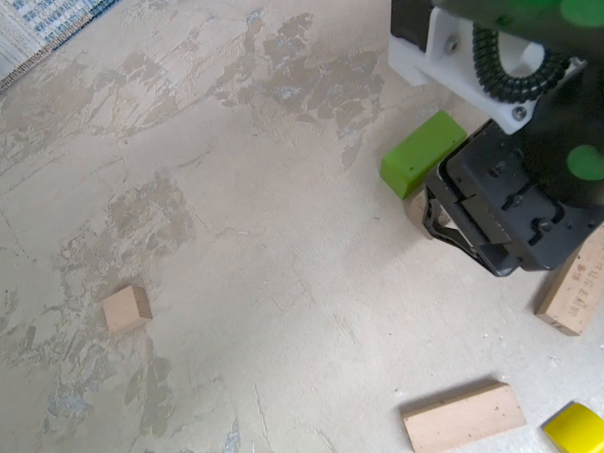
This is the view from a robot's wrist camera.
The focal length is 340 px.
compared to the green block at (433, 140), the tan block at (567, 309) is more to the right in this shot.
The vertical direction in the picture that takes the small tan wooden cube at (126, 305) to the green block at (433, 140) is up.
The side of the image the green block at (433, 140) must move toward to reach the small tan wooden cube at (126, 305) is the left.
